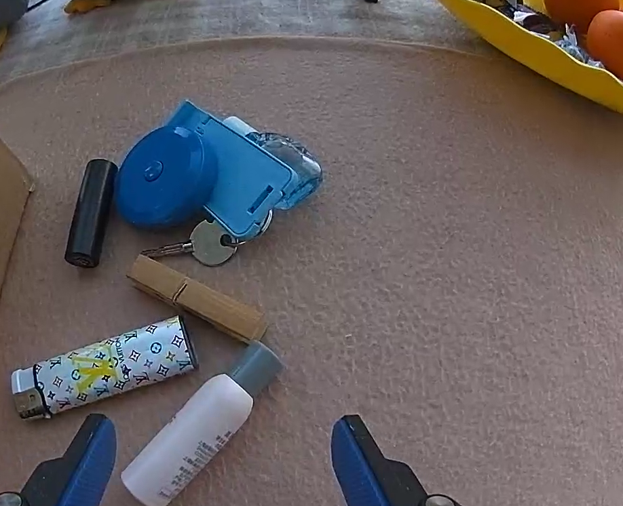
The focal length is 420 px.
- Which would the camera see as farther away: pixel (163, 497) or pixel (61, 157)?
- pixel (61, 157)
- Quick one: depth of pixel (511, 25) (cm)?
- 18.8 cm
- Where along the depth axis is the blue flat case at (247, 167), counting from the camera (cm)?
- 17.4 cm
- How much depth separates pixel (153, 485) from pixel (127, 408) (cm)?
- 2.8 cm
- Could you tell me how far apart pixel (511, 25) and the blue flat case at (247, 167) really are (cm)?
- 16.9 cm
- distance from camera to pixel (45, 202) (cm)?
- 18.7 cm
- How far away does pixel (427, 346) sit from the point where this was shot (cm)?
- 16.4 cm
